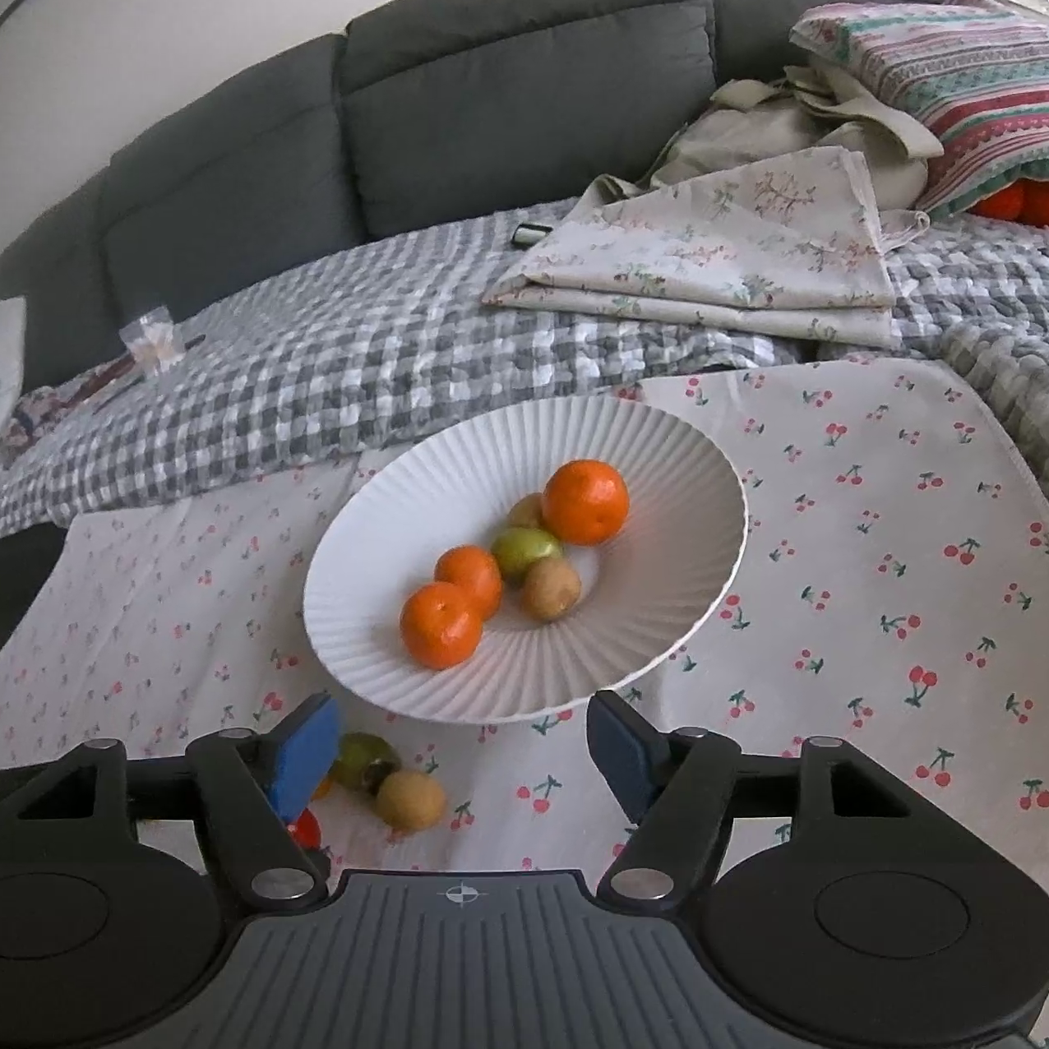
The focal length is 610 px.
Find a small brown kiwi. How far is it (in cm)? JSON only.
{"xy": [552, 587], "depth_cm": 26.7}
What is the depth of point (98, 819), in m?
0.061
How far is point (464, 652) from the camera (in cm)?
24.8
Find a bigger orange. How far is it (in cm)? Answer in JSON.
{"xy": [584, 502], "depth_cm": 27.7}
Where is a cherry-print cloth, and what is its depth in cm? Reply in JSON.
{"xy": [908, 606], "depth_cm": 20.6}
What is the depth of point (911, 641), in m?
0.197
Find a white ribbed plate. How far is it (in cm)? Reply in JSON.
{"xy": [657, 579], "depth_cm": 25.5}
